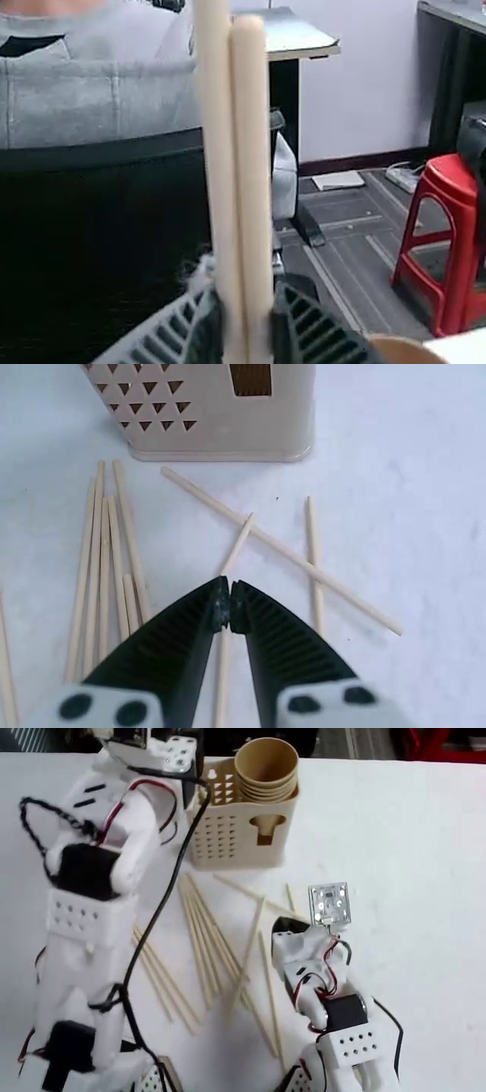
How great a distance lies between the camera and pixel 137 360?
10.3cm

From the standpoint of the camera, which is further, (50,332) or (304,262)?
(304,262)

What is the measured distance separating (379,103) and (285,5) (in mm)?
681

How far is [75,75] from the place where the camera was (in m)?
0.623

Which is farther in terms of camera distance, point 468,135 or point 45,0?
point 468,135

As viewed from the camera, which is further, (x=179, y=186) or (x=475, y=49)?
(x=475, y=49)

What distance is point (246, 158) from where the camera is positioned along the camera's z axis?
4.48 inches

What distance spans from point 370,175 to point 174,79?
196.3 cm

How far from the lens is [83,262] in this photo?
2.204ft

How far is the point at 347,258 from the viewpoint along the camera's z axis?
6.589 feet

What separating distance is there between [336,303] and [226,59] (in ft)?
5.835

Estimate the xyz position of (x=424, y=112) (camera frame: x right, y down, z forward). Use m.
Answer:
(0.899, -0.345, 2.791)

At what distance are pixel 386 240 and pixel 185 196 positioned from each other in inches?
62.48

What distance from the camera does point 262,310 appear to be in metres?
0.128

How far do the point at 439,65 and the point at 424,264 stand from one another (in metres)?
1.198

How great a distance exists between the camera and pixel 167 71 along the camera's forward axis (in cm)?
64.5

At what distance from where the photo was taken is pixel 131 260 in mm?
678

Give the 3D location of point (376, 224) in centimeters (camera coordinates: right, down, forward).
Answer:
(51.6, 16.4, 218.2)

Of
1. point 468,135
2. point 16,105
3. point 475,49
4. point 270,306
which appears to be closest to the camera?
point 270,306

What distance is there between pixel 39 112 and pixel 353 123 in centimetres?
226.1

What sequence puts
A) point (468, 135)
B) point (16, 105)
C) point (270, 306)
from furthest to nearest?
point (468, 135) → point (16, 105) → point (270, 306)

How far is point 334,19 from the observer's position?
8.170 feet

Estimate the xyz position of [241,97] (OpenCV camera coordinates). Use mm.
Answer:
(0, -16, 109)
